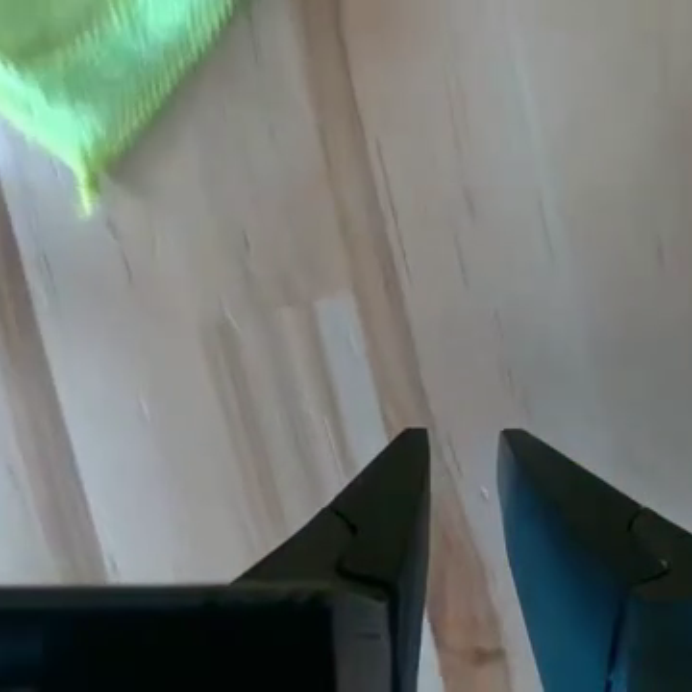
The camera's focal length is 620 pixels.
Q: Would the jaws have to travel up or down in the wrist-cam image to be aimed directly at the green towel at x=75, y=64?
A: It has to go up to point at the green towel.
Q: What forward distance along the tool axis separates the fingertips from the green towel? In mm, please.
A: It's 47 mm.
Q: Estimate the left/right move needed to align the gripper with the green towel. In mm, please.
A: Approximately 83 mm to the left.
